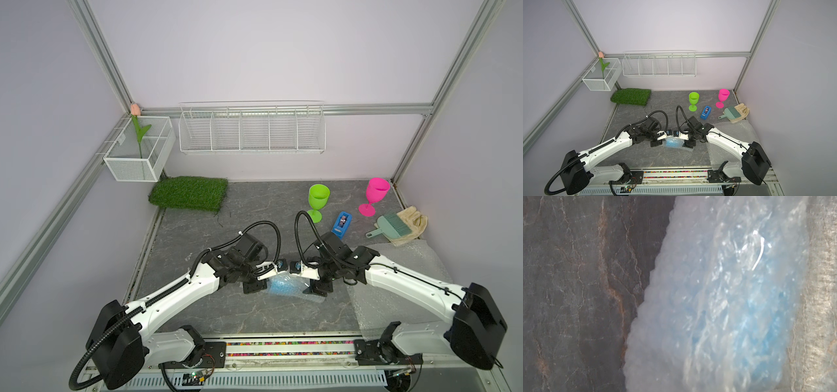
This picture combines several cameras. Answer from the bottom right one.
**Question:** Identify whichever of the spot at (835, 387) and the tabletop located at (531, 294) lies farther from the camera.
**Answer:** tabletop located at (531, 294)

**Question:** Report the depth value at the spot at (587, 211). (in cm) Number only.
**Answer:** 24.4

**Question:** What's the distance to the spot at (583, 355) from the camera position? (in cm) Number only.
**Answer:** 24.2

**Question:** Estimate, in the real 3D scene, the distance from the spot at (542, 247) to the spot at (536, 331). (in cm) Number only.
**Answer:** 9.0

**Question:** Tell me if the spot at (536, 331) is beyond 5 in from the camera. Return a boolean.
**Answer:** true

